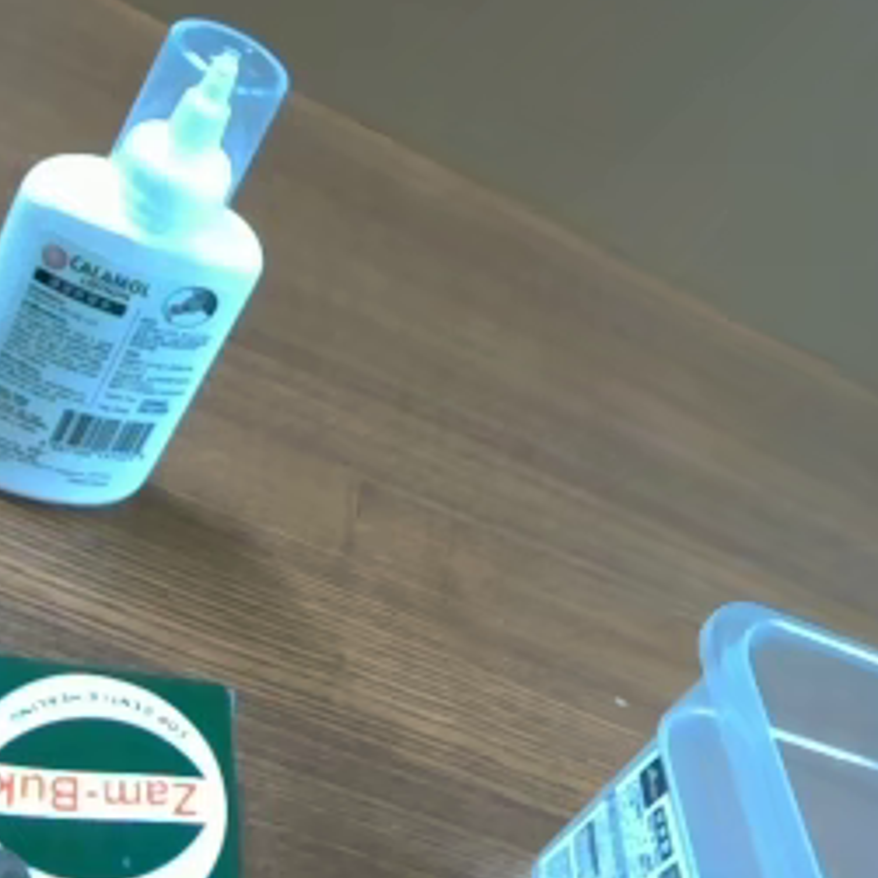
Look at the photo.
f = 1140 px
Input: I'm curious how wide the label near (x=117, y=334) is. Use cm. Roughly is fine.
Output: Best guess: 5 cm.
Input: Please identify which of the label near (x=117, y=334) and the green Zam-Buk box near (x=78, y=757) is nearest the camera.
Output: That's the green Zam-Buk box.
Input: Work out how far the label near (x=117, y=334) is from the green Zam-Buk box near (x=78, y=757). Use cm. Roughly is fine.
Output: ~10 cm
